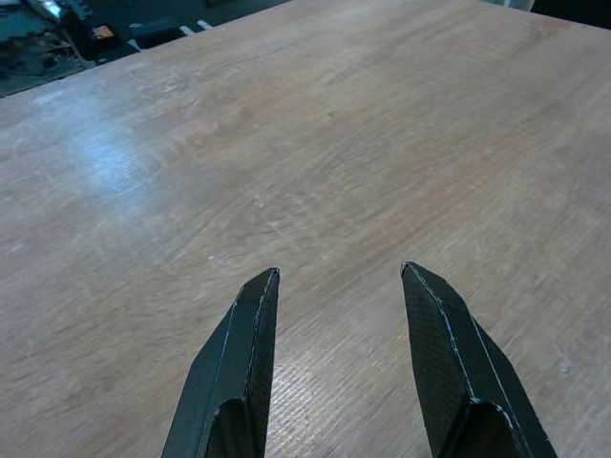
Determine whether point (363, 219) or point (471, 144) is closer to the camera.
Measured from the camera, the closer of point (363, 219) and point (471, 144) is point (363, 219).
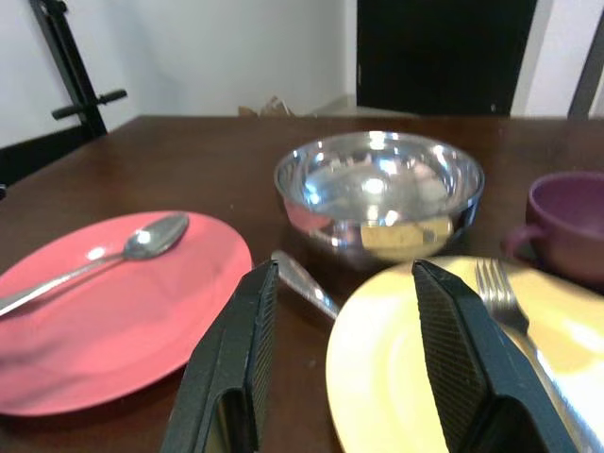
Determine whether point (462, 320) or point (286, 396) is closer to the camera.
Measured from the camera, the closer of point (462, 320) and point (286, 396) is point (462, 320).
